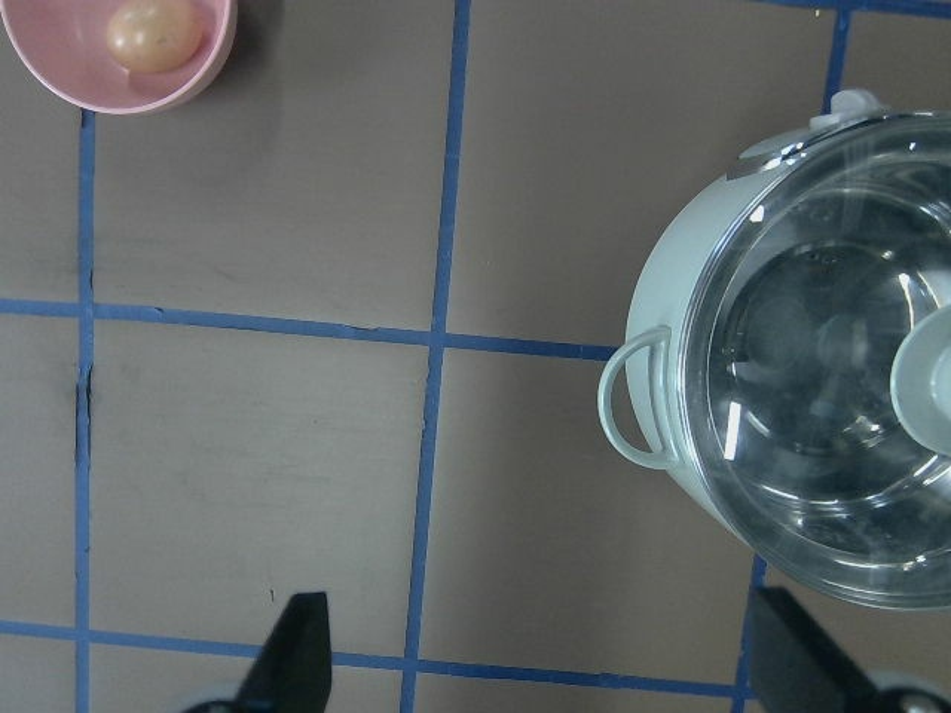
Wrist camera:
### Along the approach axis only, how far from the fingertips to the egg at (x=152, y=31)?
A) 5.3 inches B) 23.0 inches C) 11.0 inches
C

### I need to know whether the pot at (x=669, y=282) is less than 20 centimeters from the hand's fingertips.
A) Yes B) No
B

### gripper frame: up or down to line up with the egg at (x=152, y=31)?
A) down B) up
B

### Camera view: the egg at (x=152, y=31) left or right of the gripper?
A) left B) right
A

